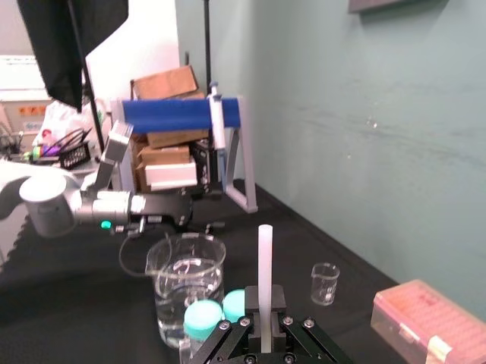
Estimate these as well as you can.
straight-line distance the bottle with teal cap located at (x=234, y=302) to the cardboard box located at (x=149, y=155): 1709mm
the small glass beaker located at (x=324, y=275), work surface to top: 50mm
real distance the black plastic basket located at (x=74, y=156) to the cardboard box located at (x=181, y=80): 781mm
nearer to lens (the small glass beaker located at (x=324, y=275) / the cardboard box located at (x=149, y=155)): The small glass beaker
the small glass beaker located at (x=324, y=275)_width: 35mm
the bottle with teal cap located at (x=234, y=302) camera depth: 280mm
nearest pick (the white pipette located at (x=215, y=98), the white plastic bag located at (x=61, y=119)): The white pipette
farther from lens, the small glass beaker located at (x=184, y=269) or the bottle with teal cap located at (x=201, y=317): The small glass beaker
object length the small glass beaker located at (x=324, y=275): 64mm
